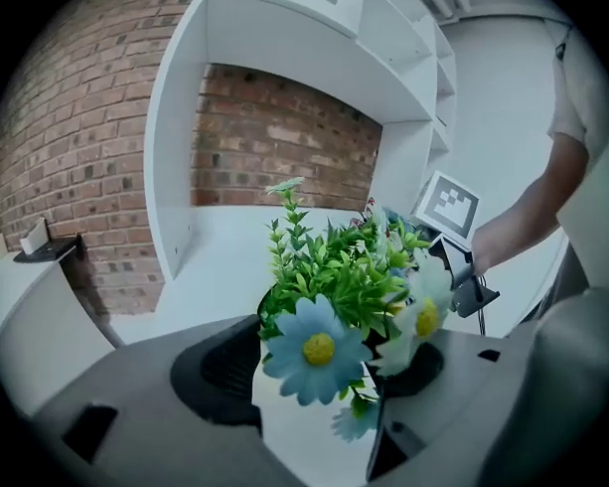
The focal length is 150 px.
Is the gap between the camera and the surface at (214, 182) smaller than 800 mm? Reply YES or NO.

YES

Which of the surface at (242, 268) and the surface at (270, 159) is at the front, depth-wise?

surface at (242, 268)

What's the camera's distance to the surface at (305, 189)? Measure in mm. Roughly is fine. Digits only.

591

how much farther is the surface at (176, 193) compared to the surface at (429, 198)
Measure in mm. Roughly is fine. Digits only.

129

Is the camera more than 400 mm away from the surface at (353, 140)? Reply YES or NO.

YES

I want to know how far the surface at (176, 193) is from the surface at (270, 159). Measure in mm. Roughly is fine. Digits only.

334

